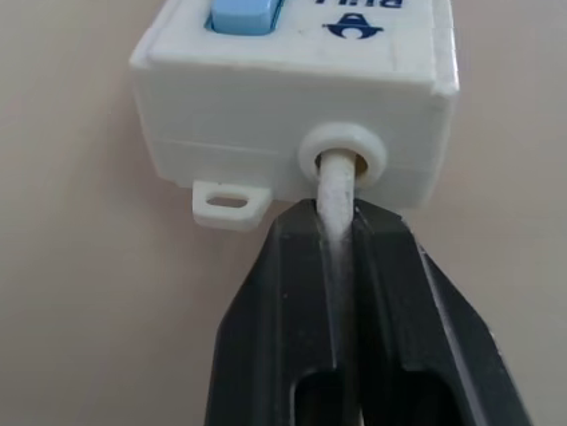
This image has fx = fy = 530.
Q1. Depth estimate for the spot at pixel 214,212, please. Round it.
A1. approx. 11 centimetres

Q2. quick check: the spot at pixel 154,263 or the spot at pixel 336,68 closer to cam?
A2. the spot at pixel 336,68

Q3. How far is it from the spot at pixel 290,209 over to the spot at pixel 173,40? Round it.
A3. approx. 4 centimetres

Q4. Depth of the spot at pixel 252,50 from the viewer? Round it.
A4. approx. 9 centimetres

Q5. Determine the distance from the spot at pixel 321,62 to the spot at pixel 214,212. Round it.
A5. approx. 4 centimetres

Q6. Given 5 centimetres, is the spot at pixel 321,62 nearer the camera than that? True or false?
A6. false

